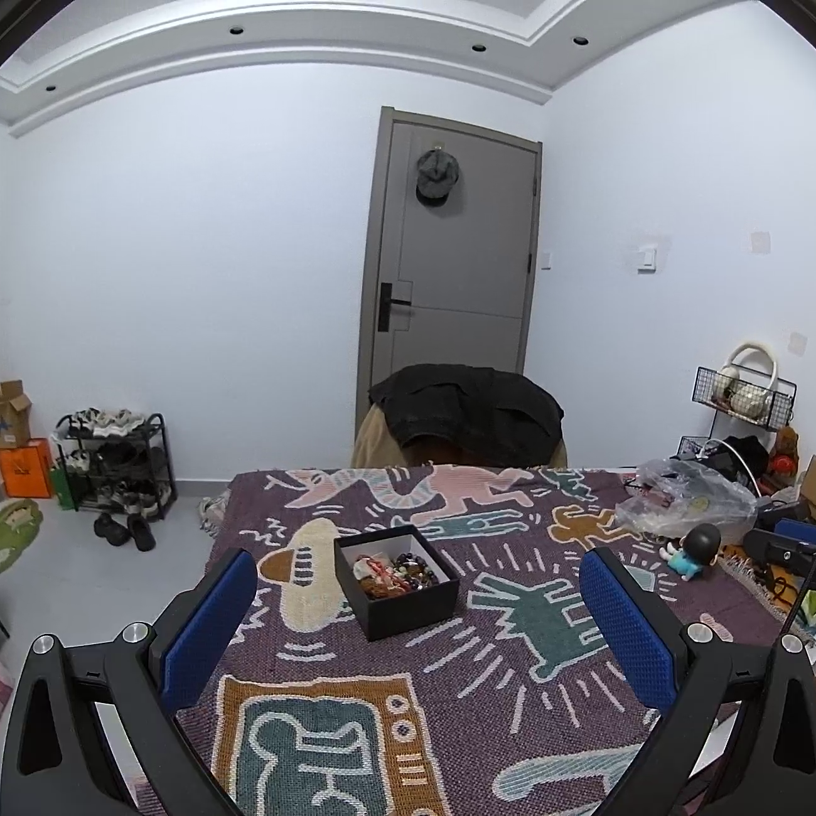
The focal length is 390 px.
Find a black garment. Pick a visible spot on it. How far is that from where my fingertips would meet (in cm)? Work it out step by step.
Where the fingertips would meet: at (415, 537), depth ≈ 13.1 cm
Black garment: at (491, 412), depth ≈ 93.1 cm
Ahead = object depth - fingertip depth = 93.1 - 13.1 = 80.0 cm
Right of the fingertips ≈ 18.4 cm
Down from the fingertips ≈ -9.5 cm
Distance = √(ahead² + right² + down²) = √(80.0² + 18.4² + (-9.5)²) = 82.6 cm
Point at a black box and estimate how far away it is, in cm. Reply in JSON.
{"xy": [382, 616], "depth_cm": 35.0}
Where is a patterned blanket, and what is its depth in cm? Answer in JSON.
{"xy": [504, 707], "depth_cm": 28.6}
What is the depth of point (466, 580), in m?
0.464
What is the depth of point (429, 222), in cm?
166.1
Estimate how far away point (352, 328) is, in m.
1.780
